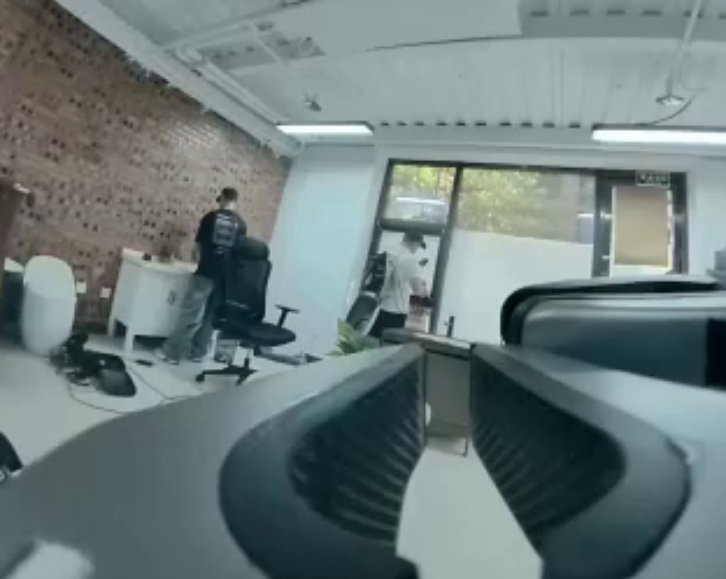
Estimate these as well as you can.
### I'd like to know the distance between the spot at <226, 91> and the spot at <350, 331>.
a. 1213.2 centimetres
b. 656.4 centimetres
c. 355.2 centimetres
c.

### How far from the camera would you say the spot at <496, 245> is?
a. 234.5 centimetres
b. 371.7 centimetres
b.

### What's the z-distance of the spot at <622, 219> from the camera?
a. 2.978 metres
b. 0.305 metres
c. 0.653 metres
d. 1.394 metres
a.

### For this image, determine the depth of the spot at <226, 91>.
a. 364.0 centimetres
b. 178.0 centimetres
a.

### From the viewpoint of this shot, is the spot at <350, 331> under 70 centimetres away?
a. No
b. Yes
a.

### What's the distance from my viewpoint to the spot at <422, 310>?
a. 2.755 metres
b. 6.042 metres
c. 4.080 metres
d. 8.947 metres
c.

